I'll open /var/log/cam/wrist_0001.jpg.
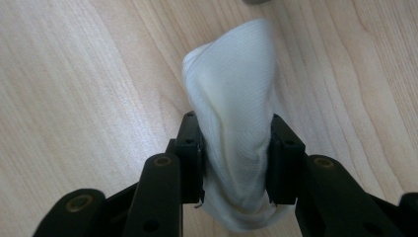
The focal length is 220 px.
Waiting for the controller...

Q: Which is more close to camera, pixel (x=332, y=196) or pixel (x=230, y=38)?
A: pixel (x=332, y=196)
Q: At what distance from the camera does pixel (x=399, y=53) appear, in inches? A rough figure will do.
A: 5 in
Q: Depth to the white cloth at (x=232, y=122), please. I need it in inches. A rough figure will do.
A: 3 in
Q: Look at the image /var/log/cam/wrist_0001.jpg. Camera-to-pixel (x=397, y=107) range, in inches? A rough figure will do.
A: 5 in
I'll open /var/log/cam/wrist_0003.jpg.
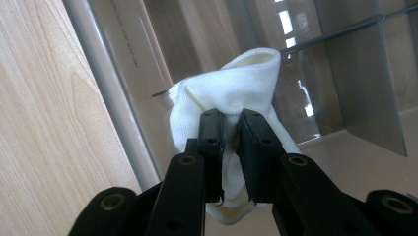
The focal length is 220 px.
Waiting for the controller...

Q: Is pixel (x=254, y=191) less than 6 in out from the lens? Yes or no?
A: yes
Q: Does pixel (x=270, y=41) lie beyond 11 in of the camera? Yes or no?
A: no
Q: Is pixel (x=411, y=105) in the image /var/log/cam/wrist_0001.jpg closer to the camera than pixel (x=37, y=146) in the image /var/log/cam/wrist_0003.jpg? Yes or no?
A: yes
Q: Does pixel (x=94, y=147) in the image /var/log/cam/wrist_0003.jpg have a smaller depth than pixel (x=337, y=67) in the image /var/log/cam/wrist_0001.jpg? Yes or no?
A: no
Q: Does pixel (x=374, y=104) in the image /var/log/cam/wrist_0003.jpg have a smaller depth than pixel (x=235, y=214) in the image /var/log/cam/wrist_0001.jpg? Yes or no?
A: no
